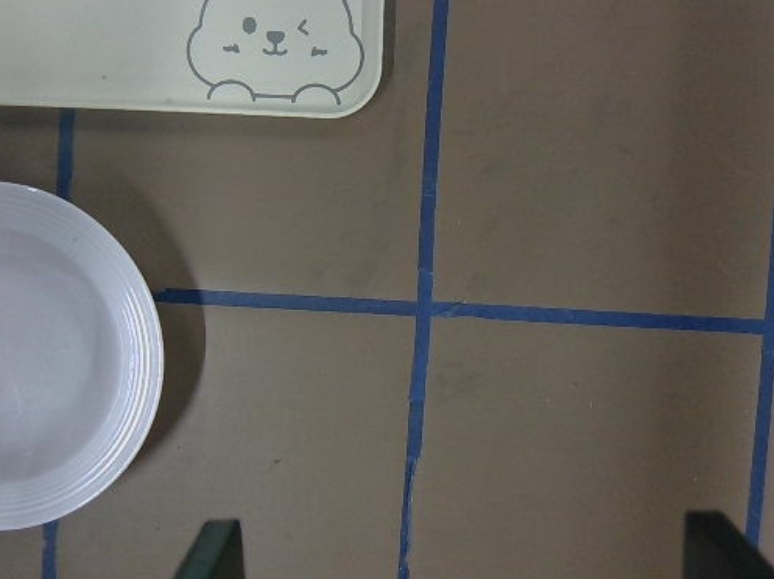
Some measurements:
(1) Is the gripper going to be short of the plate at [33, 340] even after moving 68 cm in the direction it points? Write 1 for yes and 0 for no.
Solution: 0
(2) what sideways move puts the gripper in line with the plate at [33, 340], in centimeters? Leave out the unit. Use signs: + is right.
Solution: -26.1
